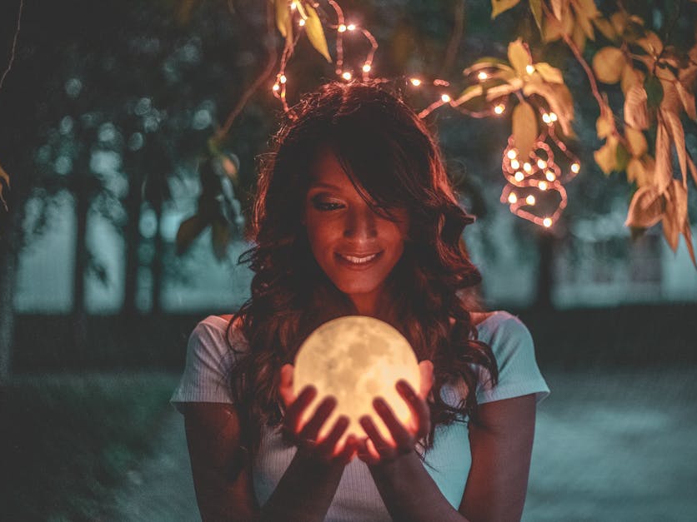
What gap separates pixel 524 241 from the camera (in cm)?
1967

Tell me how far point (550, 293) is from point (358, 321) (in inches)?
708

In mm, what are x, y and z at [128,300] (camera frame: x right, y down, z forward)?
(-4666, 850, 15838)

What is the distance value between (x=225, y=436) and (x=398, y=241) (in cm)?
77

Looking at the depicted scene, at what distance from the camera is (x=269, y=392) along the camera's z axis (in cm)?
225

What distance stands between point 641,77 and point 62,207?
8.31 metres

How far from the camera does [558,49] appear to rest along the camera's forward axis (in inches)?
101

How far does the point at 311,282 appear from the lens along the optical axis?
2477 millimetres

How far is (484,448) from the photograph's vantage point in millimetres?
2206

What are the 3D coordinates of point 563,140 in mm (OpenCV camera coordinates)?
(800, -451, 2757)

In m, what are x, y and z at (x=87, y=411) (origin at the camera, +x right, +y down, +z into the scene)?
(-3.16, 1.83, 9.05)

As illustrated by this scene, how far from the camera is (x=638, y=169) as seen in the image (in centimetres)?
252

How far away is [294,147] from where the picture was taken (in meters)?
2.33

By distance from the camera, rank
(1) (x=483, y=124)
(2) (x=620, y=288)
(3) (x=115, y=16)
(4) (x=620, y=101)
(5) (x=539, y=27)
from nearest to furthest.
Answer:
(5) (x=539, y=27) < (3) (x=115, y=16) < (1) (x=483, y=124) < (4) (x=620, y=101) < (2) (x=620, y=288)

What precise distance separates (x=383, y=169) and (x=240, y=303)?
5.45 feet

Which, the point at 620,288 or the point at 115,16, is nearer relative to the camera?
the point at 115,16

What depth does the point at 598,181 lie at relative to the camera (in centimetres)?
1465

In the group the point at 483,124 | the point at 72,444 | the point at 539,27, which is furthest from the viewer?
the point at 483,124

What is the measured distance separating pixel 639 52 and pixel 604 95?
46cm

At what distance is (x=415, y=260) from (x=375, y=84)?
2.07 ft

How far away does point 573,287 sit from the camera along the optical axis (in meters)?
22.3

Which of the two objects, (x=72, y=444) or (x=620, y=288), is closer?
(x=72, y=444)

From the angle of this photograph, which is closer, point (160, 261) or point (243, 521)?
point (243, 521)
